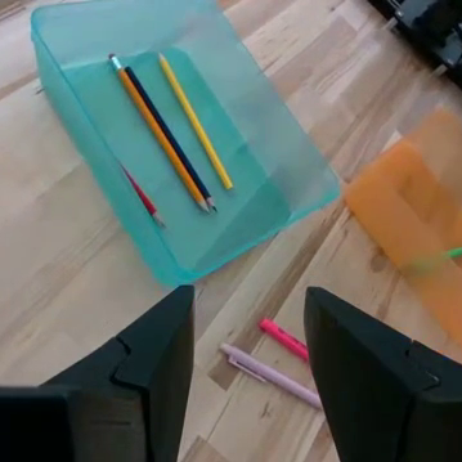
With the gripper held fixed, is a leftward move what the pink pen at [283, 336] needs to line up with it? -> Yes
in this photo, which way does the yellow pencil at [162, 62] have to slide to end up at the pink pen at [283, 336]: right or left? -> Right
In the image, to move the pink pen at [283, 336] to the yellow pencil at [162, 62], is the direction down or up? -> Up
